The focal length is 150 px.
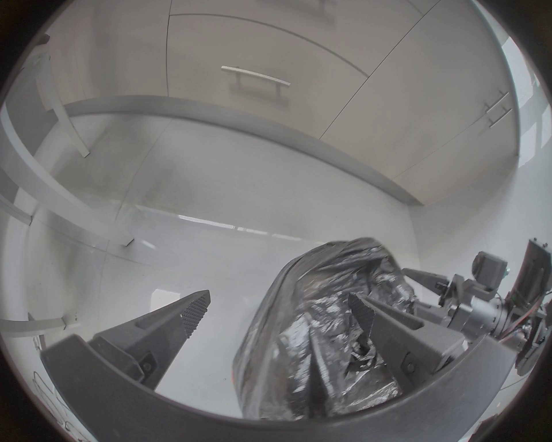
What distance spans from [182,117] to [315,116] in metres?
0.44

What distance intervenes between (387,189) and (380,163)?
301 mm

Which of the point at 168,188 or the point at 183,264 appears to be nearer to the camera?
the point at 183,264

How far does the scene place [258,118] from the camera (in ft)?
1.32

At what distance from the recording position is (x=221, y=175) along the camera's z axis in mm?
377

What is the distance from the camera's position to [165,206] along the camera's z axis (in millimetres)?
299

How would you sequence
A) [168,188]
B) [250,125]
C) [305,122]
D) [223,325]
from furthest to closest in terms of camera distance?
[250,125], [305,122], [168,188], [223,325]

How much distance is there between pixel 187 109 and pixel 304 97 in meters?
0.37

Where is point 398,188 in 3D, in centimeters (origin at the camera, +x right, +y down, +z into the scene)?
(62.8, -16.9, 61.8)

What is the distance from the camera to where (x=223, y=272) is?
301 mm

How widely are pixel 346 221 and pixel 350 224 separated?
0.02 meters

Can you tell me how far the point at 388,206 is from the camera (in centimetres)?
64.1

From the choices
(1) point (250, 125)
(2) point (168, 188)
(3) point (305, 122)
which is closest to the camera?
(2) point (168, 188)

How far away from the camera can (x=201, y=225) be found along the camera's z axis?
318 mm

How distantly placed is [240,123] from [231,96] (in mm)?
126

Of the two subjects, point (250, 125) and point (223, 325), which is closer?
point (223, 325)

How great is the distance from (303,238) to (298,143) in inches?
13.17

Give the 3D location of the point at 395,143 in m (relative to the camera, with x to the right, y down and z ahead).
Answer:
(0.381, -0.247, 0.358)

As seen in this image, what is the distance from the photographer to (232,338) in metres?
0.26

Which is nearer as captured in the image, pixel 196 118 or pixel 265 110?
pixel 265 110

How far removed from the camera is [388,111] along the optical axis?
0.904 ft

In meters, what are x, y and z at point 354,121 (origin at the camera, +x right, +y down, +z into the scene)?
(0.216, -0.273, 0.330)

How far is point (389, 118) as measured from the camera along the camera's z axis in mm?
293
